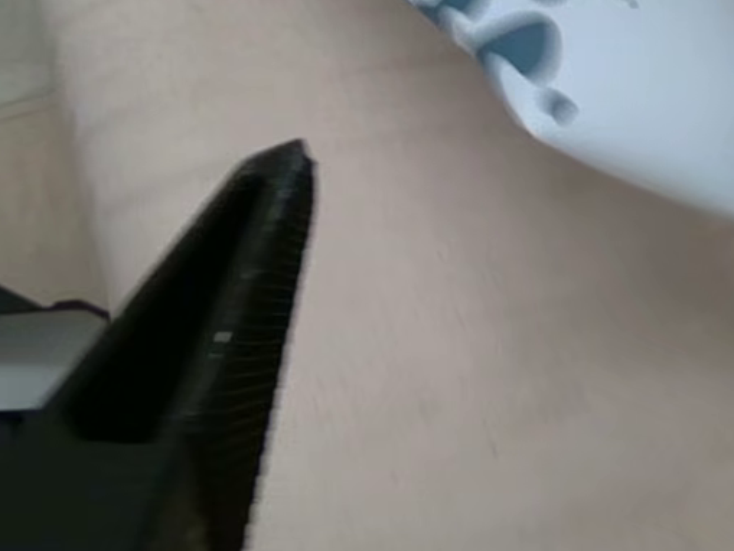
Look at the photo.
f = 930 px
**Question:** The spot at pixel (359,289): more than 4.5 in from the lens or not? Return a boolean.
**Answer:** true

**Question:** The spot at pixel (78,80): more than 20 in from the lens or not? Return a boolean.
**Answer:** false

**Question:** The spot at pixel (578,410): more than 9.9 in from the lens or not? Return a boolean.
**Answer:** false

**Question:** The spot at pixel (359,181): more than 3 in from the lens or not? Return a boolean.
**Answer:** true

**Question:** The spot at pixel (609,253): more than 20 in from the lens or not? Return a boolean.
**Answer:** false

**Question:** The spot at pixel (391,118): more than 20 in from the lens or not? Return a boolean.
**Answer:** false

